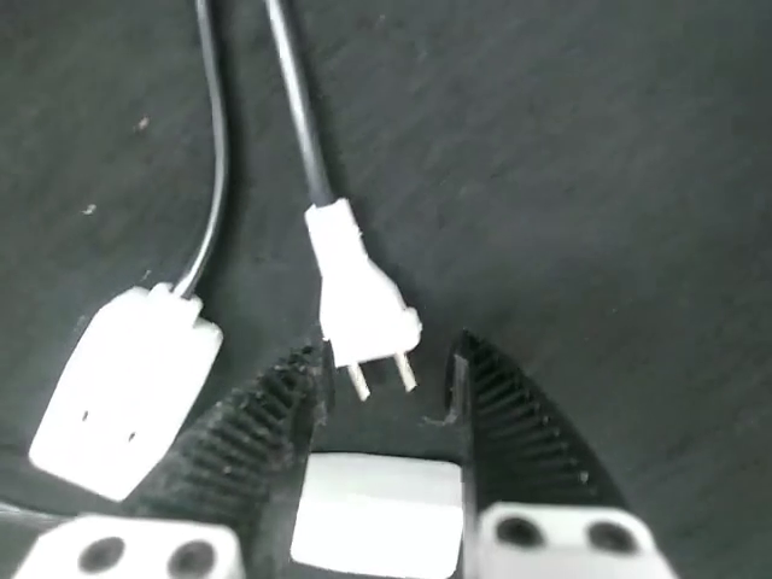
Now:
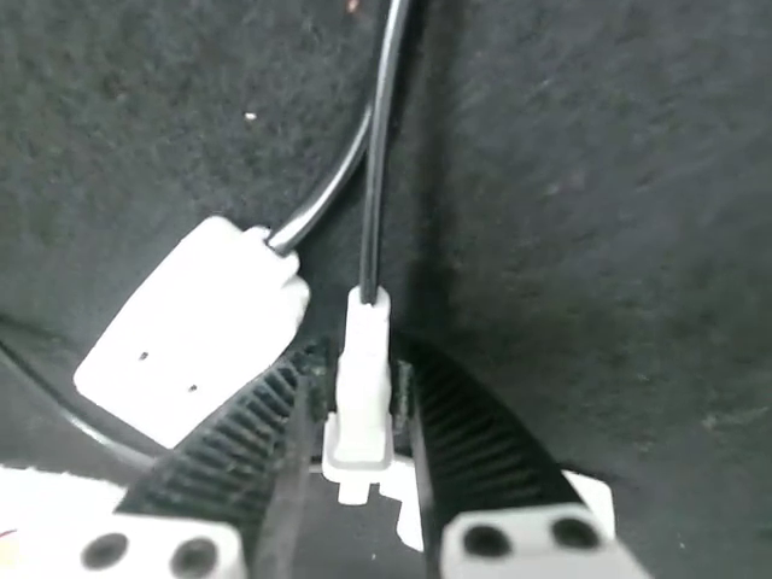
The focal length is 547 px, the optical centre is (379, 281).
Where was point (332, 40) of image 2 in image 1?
[137, 147]
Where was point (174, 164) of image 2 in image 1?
[38, 258]
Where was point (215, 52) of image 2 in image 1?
[56, 169]
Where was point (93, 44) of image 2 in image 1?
out of view
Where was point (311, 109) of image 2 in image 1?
[134, 197]
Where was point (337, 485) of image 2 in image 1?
hidden
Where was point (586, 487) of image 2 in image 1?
[439, 475]
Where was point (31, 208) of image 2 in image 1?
out of view
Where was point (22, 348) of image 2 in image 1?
out of view
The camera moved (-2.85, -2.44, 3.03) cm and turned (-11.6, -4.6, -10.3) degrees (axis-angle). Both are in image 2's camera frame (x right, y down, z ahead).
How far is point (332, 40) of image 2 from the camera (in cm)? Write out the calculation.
Match in image 1: (137, 147)
Lens distortion: small
Without the rotation = (137, 147) rotated by (11.6, 4.6, 10.3) degrees = (210, -12)
Shift in x = 210 - 332 = -122 px
Pixels from centre = 210 - 379 = -169 px
Depth = (focal length × move right - pixels from centre × move ahead) / shift = (547 × (-2.85) - (-169) × 3.03) / (-122) = (-1558.95 - (-512.07)) / (-122) = -1046.88 / (-122) = 8.6 cm
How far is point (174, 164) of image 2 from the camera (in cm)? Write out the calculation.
Match in image 1: (38, 258)
Lens distortion: small
Without the rotation = (38, 258) rotated by (11.6, 4.6, 10.3) degrees = (103, 91)
Shift in y = 91 - 164 = -73 px
Pixels from centre = 91 - 281 = -190 px
Depth = (focal length × move down - pixels from centre × move ahead) / shift = (547 × (-2.44) - (-190) × 3.03) / (-73) = (-1334.68 - (-575.7)) / (-73) = -758.98 / (-73) = 10.4 cm
